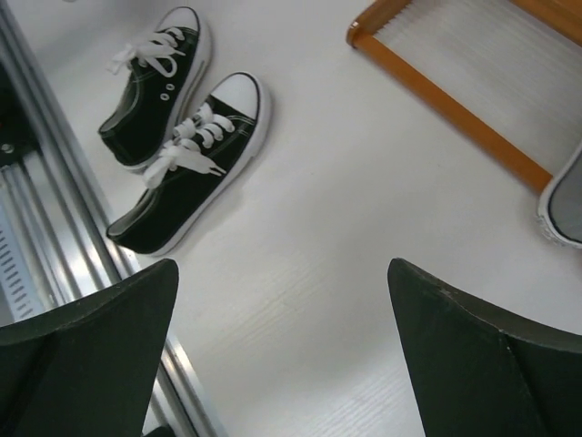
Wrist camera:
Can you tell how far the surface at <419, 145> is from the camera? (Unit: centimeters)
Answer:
41.3 centimeters
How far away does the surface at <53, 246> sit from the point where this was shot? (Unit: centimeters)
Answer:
45.4 centimeters
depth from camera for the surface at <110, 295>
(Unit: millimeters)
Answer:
103 millimeters
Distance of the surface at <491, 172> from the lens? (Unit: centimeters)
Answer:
39.2 centimeters
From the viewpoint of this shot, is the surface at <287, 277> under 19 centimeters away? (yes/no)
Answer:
no
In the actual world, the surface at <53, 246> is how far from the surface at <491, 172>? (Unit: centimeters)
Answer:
53.9 centimeters
